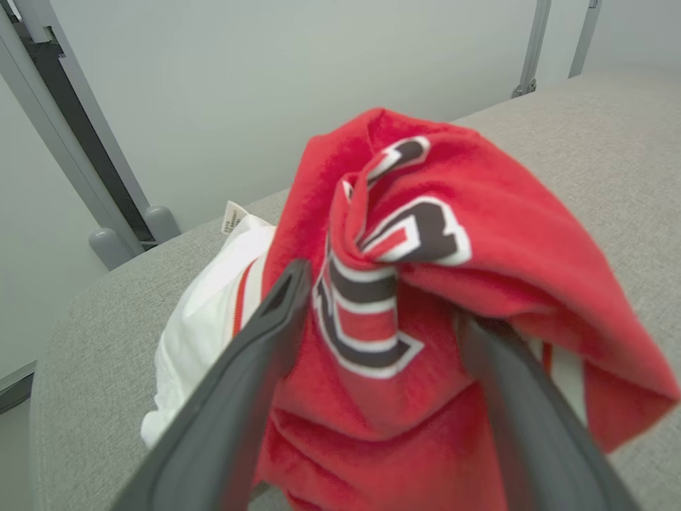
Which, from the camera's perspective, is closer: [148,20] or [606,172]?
[606,172]

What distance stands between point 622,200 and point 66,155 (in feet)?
2.095

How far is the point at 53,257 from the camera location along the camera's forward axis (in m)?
0.529

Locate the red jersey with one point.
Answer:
(499,284)

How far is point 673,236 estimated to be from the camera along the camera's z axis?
0.230 metres

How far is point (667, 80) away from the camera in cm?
49.7

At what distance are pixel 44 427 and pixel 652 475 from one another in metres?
0.350

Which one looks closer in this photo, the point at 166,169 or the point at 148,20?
the point at 148,20

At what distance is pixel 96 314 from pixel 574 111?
1.900ft

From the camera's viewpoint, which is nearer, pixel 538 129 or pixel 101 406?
pixel 101 406

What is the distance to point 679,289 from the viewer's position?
198 millimetres

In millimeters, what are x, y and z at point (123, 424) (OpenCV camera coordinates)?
(-126, 98, 212)

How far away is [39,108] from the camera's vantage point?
0.438 m

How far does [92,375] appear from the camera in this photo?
9.74 inches

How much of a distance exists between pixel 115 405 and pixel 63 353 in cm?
9.1

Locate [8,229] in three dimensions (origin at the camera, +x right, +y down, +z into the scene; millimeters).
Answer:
(-429, -34, 479)

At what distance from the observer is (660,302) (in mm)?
194

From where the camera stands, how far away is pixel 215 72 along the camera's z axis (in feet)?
1.716
